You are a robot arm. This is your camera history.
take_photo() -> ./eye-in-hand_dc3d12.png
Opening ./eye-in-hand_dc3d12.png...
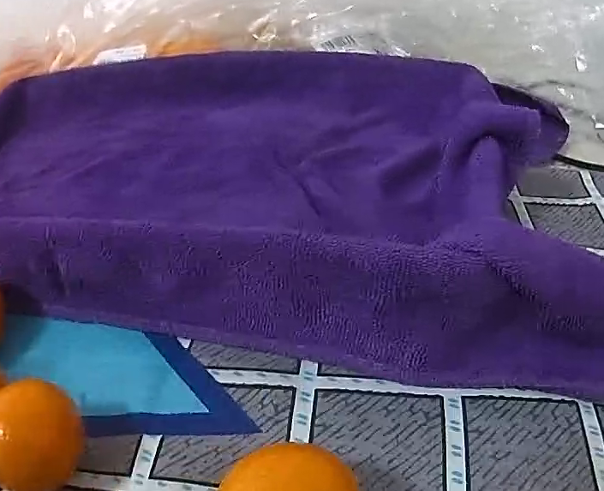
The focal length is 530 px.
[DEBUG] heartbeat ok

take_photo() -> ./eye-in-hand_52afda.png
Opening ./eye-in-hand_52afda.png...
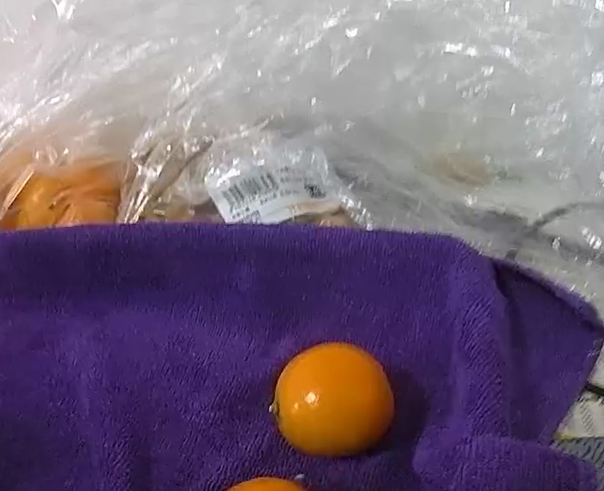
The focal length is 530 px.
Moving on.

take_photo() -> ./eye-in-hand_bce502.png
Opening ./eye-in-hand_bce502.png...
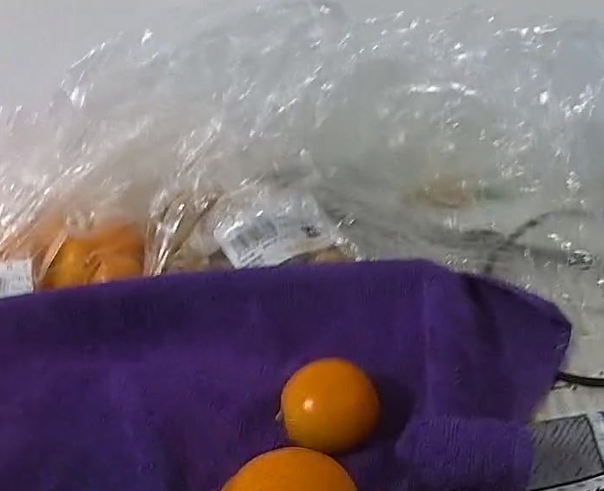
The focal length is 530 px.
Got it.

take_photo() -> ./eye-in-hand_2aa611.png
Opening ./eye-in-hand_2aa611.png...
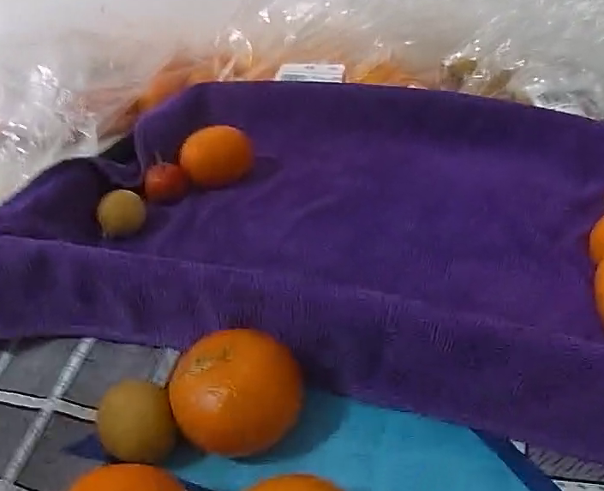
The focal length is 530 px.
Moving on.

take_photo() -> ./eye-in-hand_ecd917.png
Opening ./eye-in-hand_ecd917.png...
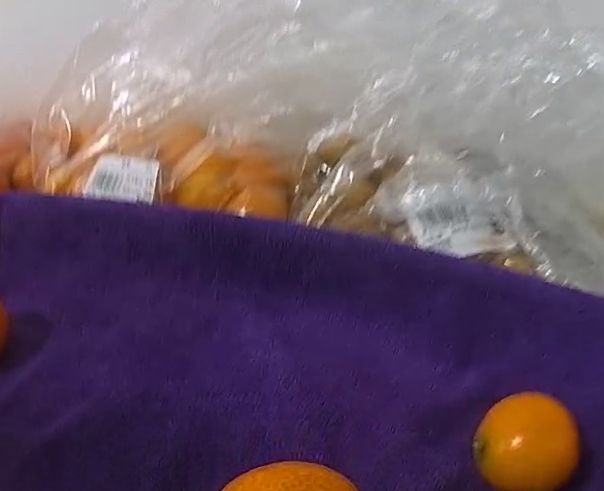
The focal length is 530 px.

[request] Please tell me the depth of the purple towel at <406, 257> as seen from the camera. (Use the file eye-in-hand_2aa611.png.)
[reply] 8.8 inches
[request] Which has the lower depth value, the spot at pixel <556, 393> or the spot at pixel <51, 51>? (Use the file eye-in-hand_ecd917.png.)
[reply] the spot at pixel <556, 393>
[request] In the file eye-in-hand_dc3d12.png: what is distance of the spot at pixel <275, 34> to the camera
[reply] 14.2 inches
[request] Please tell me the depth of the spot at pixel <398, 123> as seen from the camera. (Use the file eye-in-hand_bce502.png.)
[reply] 11.3 inches
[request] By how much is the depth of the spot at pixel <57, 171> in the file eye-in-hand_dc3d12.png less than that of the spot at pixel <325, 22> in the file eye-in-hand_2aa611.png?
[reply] 4.7 inches
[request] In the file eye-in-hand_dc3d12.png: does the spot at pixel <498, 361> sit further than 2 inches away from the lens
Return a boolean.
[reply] true
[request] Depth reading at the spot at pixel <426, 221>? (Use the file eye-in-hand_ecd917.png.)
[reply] 8.9 inches
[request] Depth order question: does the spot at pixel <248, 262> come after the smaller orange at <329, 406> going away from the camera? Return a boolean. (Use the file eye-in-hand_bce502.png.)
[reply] true
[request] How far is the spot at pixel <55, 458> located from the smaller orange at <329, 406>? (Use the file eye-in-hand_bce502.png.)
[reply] 4.9 inches
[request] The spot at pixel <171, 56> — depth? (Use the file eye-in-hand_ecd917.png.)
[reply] 11.7 inches
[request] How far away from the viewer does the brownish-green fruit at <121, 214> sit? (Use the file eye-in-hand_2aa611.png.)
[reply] 10.0 inches
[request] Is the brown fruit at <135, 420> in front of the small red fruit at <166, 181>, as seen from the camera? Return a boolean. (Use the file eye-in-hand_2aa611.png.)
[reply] true
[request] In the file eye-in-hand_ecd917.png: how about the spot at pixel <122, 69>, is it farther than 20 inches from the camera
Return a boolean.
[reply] false
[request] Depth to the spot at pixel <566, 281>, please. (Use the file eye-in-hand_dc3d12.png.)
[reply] 5.3 inches
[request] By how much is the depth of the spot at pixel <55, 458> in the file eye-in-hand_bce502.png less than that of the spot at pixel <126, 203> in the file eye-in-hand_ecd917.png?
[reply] 1.8 inches
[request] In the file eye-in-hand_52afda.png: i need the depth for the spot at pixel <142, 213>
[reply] 9.1 inches
